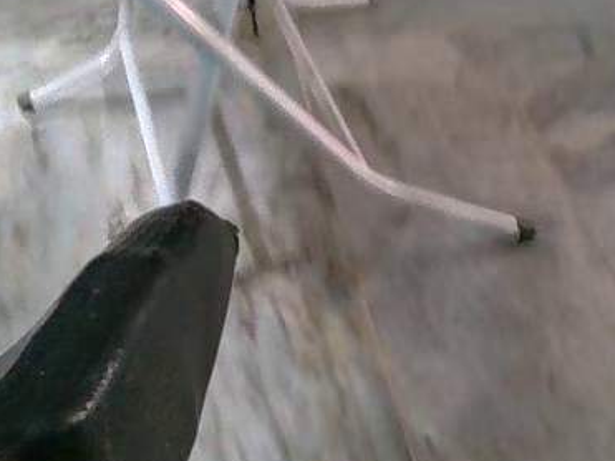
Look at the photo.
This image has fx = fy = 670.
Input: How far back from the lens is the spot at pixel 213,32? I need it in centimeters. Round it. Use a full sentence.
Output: In this image, the depth of the spot at pixel 213,32 is roughly 55 cm.
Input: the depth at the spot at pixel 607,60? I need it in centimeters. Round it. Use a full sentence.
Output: Seen from the camera, the spot at pixel 607,60 lies at a depth of 98 cm.
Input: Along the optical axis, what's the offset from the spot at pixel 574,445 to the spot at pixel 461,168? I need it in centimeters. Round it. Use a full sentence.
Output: Relative to the camera, the spot at pixel 461,168 is deeper than the spot at pixel 574,445 by 21 cm.
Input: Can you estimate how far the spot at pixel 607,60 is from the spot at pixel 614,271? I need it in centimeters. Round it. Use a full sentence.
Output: Going straight from the spot at pixel 614,271 to the spot at pixel 607,60 covers 37 cm.
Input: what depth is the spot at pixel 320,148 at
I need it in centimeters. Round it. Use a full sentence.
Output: Judging by eye, the spot at pixel 320,148 is 69 cm from the camera.
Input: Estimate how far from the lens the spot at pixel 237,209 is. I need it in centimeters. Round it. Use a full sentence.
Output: Judging by eye, the spot at pixel 237,209 is 93 cm from the camera.
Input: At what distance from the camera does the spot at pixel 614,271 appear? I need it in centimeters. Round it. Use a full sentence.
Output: The camera depth at the spot at pixel 614,271 is 79 cm.
